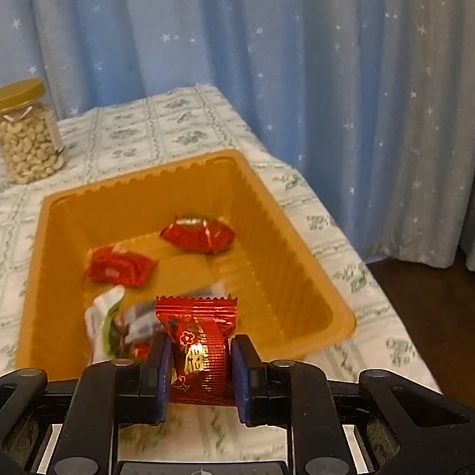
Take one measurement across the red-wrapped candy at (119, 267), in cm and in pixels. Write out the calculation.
Actual size ~ 5.7 cm
Opposite edges: (90, 259), (149, 276)
Size in pixels = sqrt((149 - 90)**2 + (276 - 259)**2) = 61 px
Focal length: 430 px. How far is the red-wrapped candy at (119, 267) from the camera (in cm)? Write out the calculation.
Depth = focal length * actual size / size in pixels = 430 * 5.7 / 61 = 40.2 cm
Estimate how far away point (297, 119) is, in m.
1.022
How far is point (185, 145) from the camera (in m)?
0.613
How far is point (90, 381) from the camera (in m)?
0.085
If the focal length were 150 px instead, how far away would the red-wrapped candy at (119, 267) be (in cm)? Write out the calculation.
Depth = focal length * actual size / size in pixels = 150 * 5.7 / 61 = 14.0 cm
